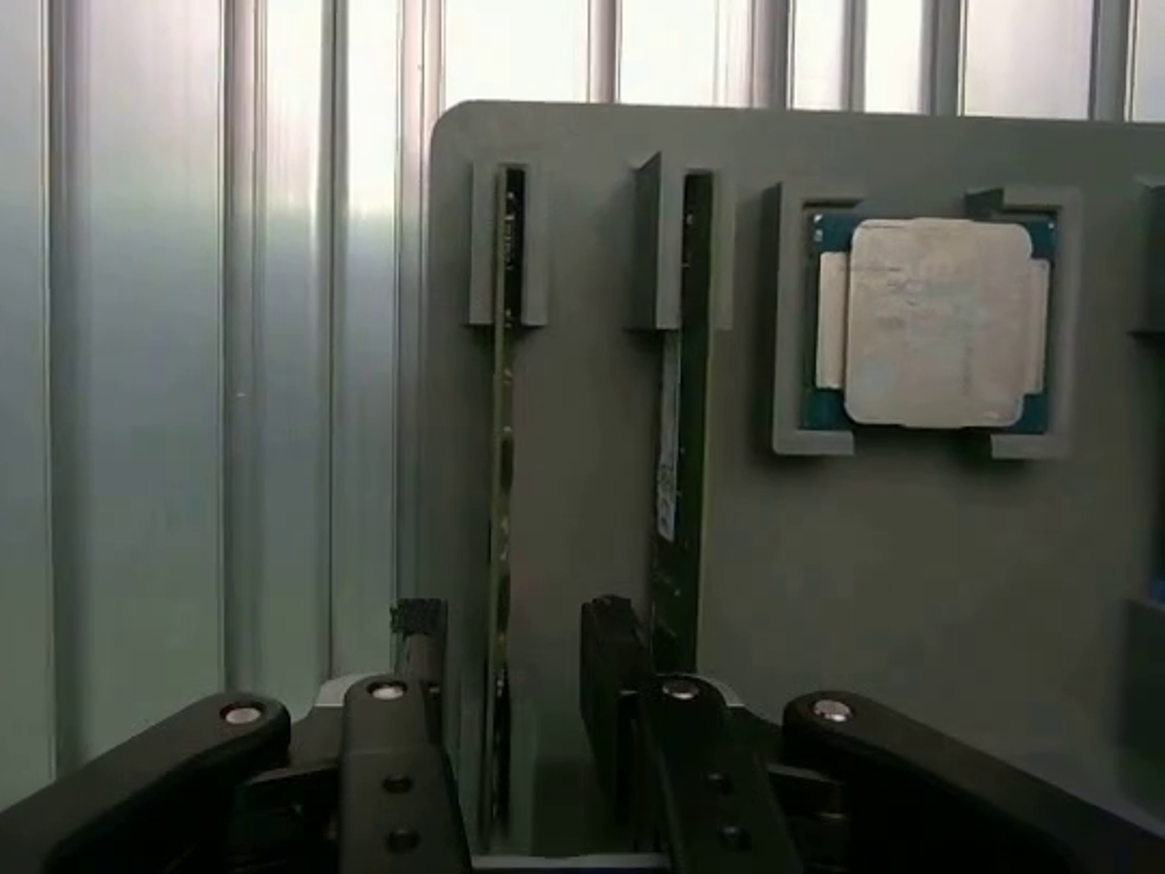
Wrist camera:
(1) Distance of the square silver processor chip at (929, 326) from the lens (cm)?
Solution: 17.5 centimetres
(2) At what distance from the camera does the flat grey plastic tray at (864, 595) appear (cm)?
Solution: 19.0 centimetres
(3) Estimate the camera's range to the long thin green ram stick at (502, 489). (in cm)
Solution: 17.2 centimetres
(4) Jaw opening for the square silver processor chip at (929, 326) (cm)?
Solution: 4.2 centimetres
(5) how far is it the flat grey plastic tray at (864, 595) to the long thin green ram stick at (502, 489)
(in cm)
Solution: 8.9 centimetres
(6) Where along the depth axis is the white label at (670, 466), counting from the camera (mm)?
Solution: 177 millimetres
